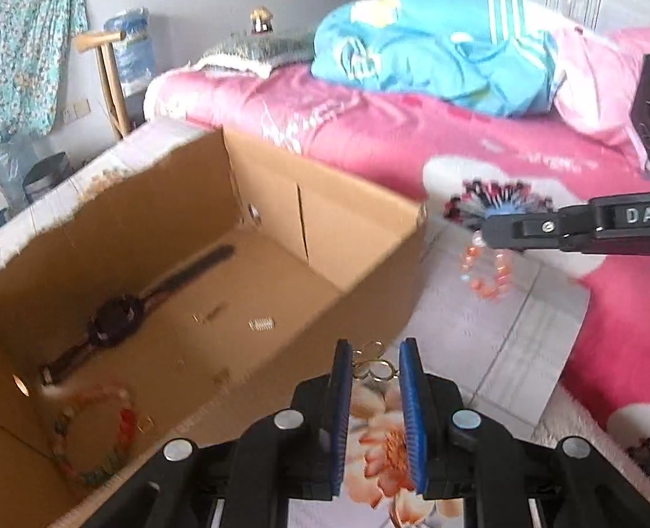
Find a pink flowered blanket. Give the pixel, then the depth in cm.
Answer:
(370,125), 47.6 cm

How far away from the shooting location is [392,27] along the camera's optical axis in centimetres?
66.2

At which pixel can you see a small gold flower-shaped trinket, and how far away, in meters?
[373, 368], 0.253 meters

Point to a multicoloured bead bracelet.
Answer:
(90, 434)

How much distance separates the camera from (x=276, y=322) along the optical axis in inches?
11.26

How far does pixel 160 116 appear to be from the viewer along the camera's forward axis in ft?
2.137

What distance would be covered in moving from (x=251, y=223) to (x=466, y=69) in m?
0.479

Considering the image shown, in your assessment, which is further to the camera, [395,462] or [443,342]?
[443,342]

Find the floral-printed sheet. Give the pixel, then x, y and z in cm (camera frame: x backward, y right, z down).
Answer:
(493, 341), at (-25.1, 12.9, 6.0)

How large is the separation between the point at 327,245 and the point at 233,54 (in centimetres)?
69.7

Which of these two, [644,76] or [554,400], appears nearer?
[644,76]

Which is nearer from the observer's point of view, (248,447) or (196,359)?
(248,447)

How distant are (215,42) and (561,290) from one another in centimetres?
230.2

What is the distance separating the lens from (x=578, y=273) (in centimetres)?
28.2

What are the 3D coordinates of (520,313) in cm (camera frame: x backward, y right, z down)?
(-25.6, 15.6, 4.0)

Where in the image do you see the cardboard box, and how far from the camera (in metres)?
[149,200], 0.289 metres

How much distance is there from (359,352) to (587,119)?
0.560 meters

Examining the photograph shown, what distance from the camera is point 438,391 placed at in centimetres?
8.7

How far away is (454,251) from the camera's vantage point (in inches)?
12.02

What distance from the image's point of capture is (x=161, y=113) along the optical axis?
739 mm

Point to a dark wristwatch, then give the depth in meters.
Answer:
(116, 320), 0.277 meters

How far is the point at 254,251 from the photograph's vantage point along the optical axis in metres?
0.348

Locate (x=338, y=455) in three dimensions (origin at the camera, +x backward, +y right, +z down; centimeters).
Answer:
(-7.0, 0.2, 4.2)
